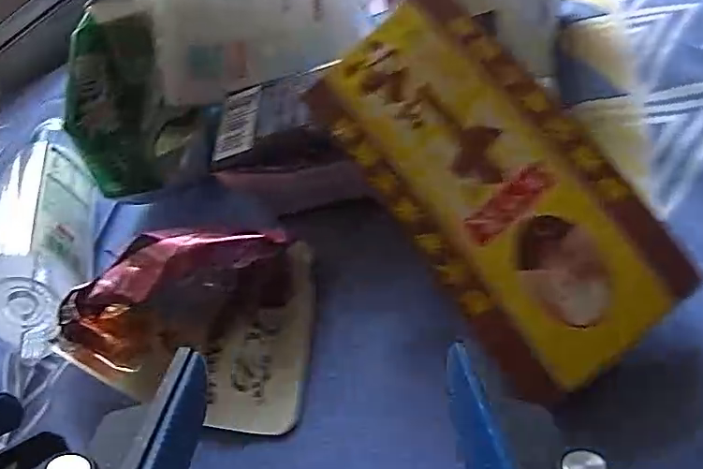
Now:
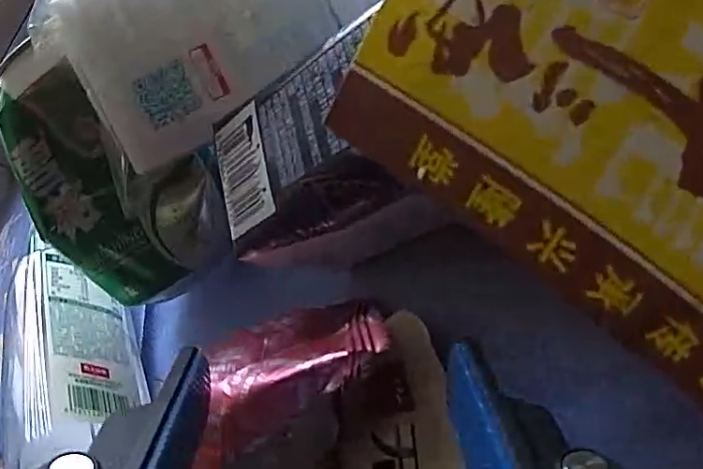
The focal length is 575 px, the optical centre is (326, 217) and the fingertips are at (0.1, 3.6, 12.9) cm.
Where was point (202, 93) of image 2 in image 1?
[228, 71]
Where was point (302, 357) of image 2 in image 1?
[231, 236]
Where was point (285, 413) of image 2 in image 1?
[211, 264]
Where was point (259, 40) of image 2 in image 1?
[276, 53]
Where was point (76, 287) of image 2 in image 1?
[66, 176]
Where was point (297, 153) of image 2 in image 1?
[275, 121]
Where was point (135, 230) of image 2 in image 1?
[139, 145]
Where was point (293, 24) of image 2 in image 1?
[300, 50]
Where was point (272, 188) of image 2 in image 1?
[253, 136]
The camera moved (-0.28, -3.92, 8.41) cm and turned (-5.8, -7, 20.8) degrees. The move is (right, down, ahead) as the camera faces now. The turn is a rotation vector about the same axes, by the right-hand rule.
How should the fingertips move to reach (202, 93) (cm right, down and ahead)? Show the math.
In image 1: (228, 71)
Lens distortion: small
With the camera's turn undone = (228, 71) rotated by (5.8, 7, -20.8) degrees = (240, 45)
Parallax in y = 45 - 93 = -48 px
Pixels from centre = 45 - 217 = -172 px
Depth = (focal length * move down - pixels from centre * move ahead) / parallax = (575 * (-3.92) - (-172) * 8.41) / (-48) = (-2254 - (-1446.52)) / (-48) = -807.48 / (-48) = 16.8 cm
Right of the camera = (x - centre x) * depth / focal length = (202 - 326) * 16.8 / 575 = -3.6 cm
Down from the camera = (y - centre y) * depth / focal length = (93 - 217) * 16.8 / 575 = -3.6 cm
Offset = (right, down, depth) - fingertips = (-3.6, -3.6, 16.8) - (0.1, 3.6, 12.9) = (-3.7, -7.2, 3.9) cm
Between the fingers? no
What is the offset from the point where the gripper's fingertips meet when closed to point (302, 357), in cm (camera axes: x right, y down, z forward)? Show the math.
In image 1: (231, 236)
Lens distortion: small
With the camera's turn undone = (231, 236) rotated by (5.8, 7, -20.8) degrees = (303, 199)
Parallax in y = 199 - 357 = -158 px
Pixels from centre = 199 - 217 = -18 px
Depth = (focal length * move down - pixels from centre * move ahead) / parallax = (575 * (-3.92) - (-18) * 8.41) / (-158) = (-2254 - (-151.38)) / (-158) = -2102.62 / (-158) = 13.3 cm
Right of the camera = (x - centre x) * depth / focal length = (302 - 326) * 13.3 / 575 = -0.6 cm
Down from the camera = (y - centre y) * depth / focal length = (357 - 217) * 13.3 / 575 = 3.2 cm
Offset = (right, down, depth) - fingertips = (-0.6, 3.2, 13.3) - (0.1, 3.6, 12.9) = (-0.7, -0.4, 0.4) cm
Between the fingers? yes
